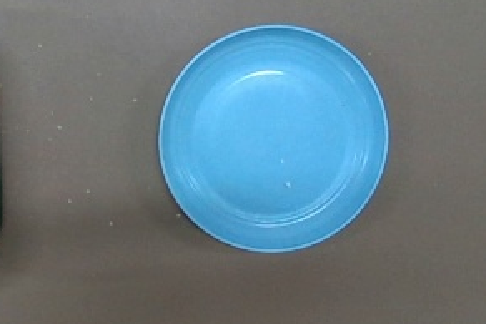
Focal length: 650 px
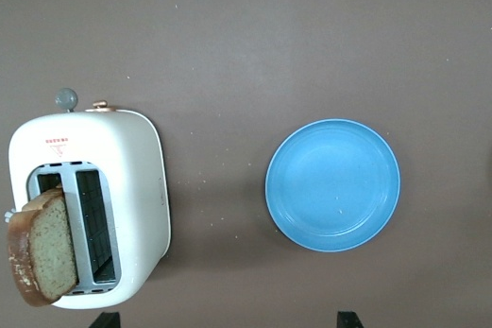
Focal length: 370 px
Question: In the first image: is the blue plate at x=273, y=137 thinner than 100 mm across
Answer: no

